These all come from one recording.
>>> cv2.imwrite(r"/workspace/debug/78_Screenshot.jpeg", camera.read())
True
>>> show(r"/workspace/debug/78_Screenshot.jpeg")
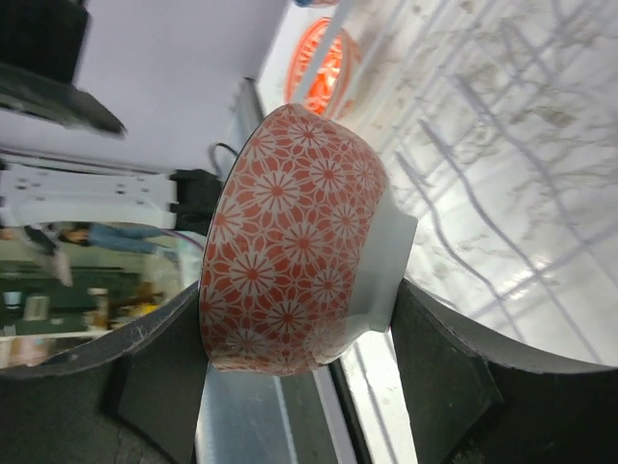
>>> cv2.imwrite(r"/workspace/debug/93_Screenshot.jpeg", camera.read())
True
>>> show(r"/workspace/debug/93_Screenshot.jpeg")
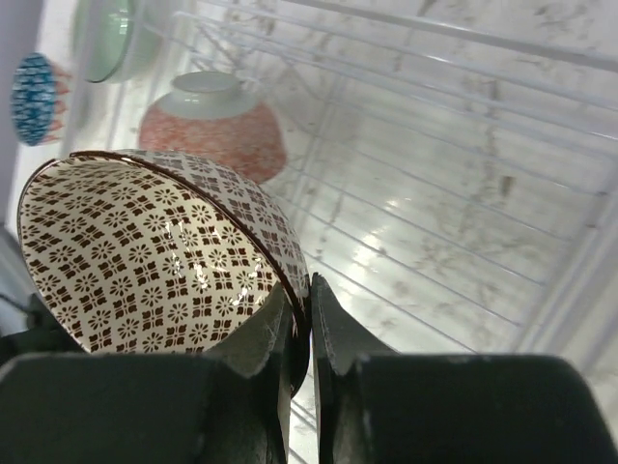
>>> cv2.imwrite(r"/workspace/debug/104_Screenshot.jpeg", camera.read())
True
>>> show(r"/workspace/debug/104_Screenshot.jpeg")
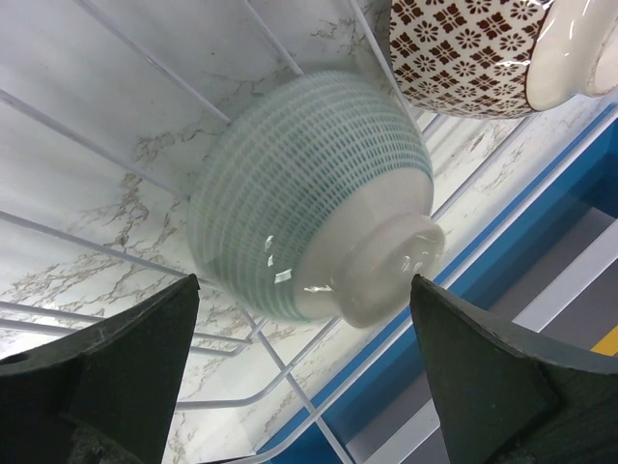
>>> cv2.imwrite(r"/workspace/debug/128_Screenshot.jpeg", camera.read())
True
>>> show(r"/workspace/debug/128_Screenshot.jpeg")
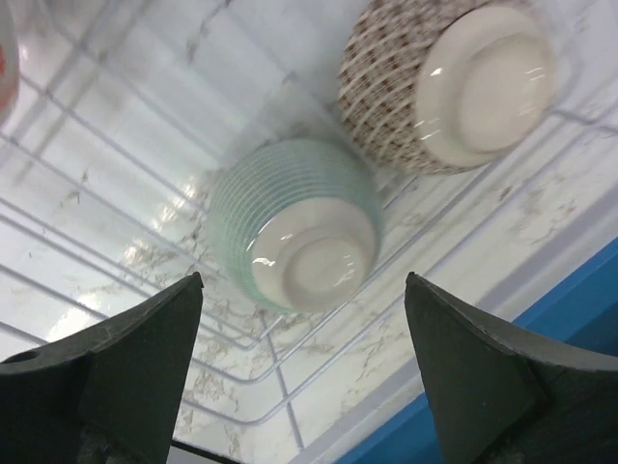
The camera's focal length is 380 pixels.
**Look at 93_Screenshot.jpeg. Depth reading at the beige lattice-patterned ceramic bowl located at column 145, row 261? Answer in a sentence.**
As far as I can tell, the beige lattice-patterned ceramic bowl located at column 145, row 261 is 17.8 centimeters from the camera.

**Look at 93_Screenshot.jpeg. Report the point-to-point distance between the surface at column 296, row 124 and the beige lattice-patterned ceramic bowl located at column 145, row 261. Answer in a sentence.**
The direct distance between the surface at column 296, row 124 and the beige lattice-patterned ceramic bowl located at column 145, row 261 works out to 20.8 centimeters.

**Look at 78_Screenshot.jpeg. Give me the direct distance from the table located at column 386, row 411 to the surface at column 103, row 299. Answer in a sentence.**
In the real scene, the table located at column 386, row 411 and the surface at column 103, row 299 are separated by 546.7 centimeters, point to point.

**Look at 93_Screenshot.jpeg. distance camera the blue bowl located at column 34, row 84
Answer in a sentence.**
The blue bowl located at column 34, row 84 sits 49.6 centimeters from the camera.

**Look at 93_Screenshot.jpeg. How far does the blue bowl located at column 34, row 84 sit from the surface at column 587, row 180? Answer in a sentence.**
A string stretched from the surface at column 587, row 180 to the blue bowl located at column 34, row 84 would measure 62.0 centimeters.

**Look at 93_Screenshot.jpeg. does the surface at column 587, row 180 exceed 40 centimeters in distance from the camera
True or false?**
false

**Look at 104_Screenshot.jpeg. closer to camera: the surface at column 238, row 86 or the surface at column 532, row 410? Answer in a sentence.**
Of the surface at column 238, row 86 and the surface at column 532, row 410, the one in front from the camera's view is the surface at column 532, row 410.

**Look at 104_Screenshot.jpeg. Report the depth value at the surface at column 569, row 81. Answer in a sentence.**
Measured from the camera, the surface at column 569, row 81 is 12.7 centimeters away.

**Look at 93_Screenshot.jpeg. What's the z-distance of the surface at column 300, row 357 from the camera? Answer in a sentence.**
The surface at column 300, row 357 sits 11.7 centimeters from the camera.

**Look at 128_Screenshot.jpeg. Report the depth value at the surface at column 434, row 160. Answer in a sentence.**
The estimated depth of the surface at column 434, row 160 from the camera is 19.6 centimeters.

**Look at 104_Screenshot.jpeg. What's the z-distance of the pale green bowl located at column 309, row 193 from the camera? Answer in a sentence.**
As far as I can tell, the pale green bowl located at column 309, row 193 is 12.3 centimeters from the camera.

